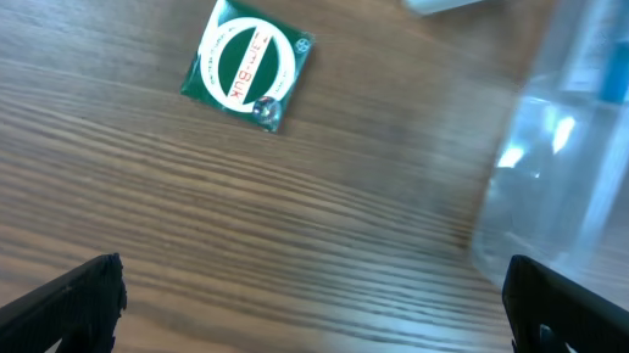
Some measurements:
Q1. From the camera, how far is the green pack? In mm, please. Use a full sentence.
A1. Along the camera's viewing axis, the green pack is 232 millimeters out.

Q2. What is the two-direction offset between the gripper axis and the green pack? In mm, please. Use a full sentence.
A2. For a straight-on approach to the green pack, shift the end effector 36 millimeters left and 15 millimeters up.

